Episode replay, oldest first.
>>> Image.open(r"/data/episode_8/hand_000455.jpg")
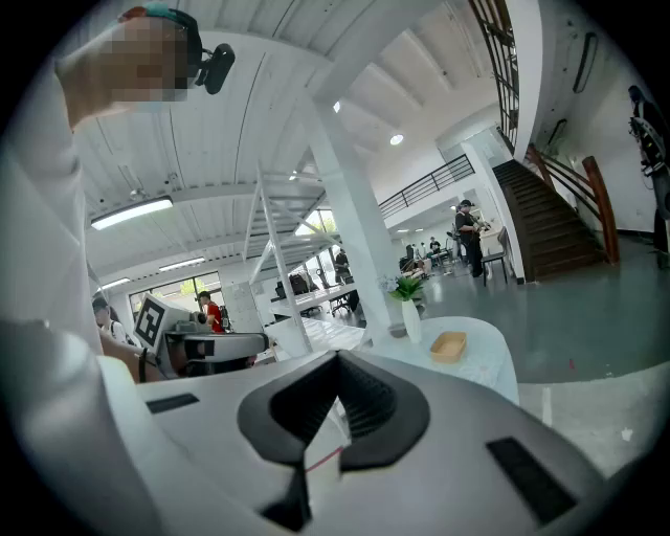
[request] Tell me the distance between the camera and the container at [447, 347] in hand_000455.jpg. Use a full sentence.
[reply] The container at [447, 347] in hand_000455.jpg has a depth from the camera of 1.8 ft.
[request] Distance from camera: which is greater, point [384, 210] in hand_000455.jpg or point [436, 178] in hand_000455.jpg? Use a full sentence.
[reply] For point [384, 210] in hand_000455.jpg versus point [436, 178] in hand_000455.jpg, the deeper object is point [384, 210] in hand_000455.jpg.
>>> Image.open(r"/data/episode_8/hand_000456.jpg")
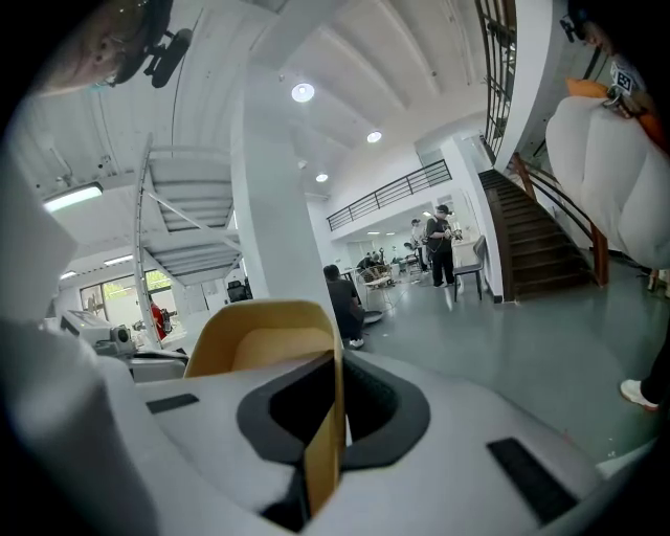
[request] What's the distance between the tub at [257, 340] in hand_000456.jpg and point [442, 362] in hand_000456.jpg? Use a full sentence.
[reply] A string stretched from the tub at [257, 340] in hand_000456.jpg to point [442, 362] in hand_000456.jpg would measure 4.6 ft.
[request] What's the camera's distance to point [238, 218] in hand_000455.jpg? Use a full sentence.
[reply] Relative to the camera, point [238, 218] in hand_000455.jpg sits at a depth of 9.3 ft.
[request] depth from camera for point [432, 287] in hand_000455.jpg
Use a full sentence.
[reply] Point [432, 287] in hand_000455.jpg has a depth from the camera of 9.7 ft.
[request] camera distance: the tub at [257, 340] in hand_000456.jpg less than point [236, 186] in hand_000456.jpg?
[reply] Yes
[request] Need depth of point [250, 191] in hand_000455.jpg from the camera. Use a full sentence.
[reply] Point [250, 191] in hand_000455.jpg has a depth from the camera of 6.6 ft.
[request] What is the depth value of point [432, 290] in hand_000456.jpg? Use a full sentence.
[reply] The range from the camera to point [432, 290] in hand_000456.jpg is 8.6 ft.
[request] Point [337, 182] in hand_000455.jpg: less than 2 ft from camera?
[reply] No
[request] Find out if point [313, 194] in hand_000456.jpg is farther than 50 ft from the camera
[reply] No
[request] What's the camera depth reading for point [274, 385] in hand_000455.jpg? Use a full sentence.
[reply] Point [274, 385] in hand_000455.jpg lies at roughly 0.2 ft from the camera.
